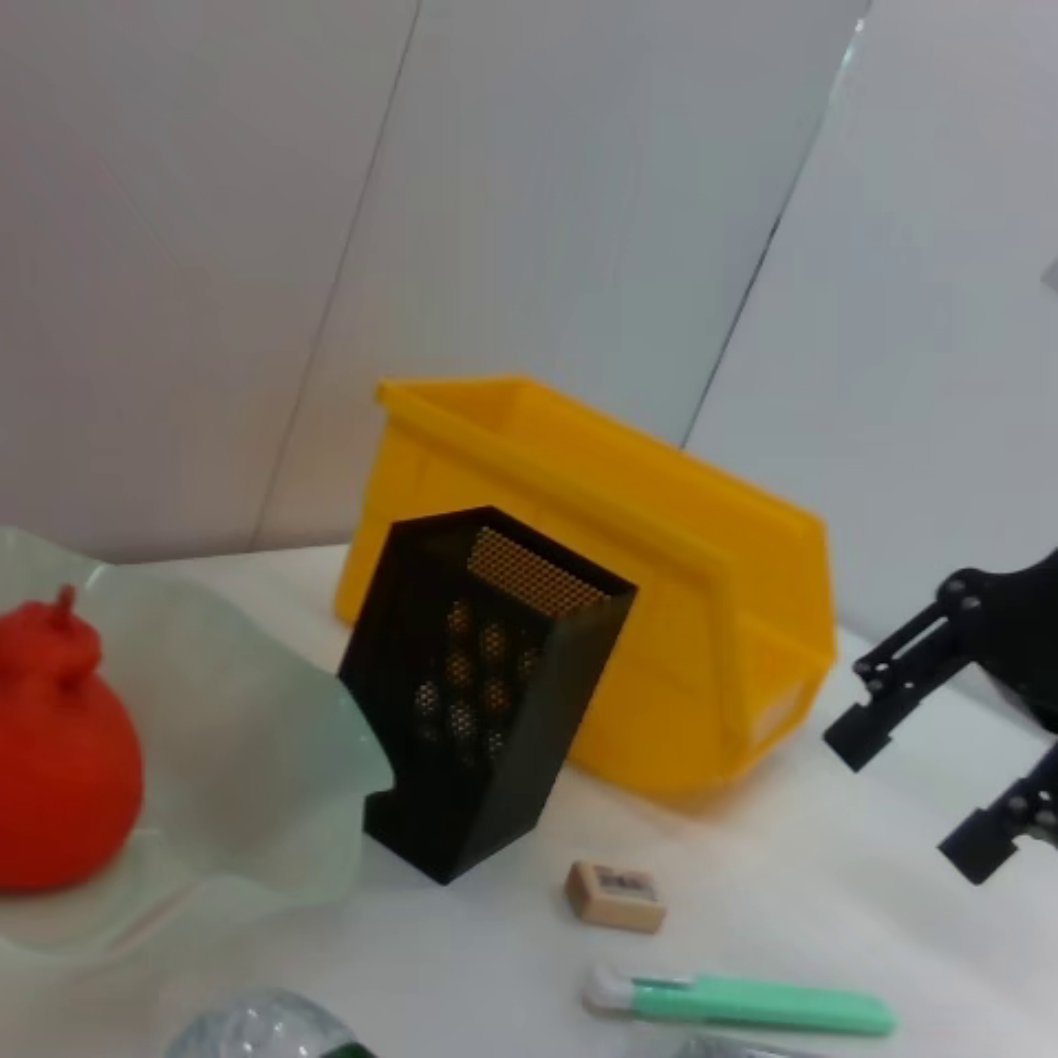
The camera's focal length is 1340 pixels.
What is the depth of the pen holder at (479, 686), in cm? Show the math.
Real size ≈ 13.3 cm
Edge pixels: (388, 849), (528, 525)
Size in pixels = √((528 - 388)² + (849 - 525)²) = 353 px
Depth = focal length × real size / size in pixels = 1340 × 13.3 / 353 = 50.5 cm
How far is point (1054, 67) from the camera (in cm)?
83.0
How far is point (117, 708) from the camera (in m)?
0.424
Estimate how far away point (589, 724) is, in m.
0.587
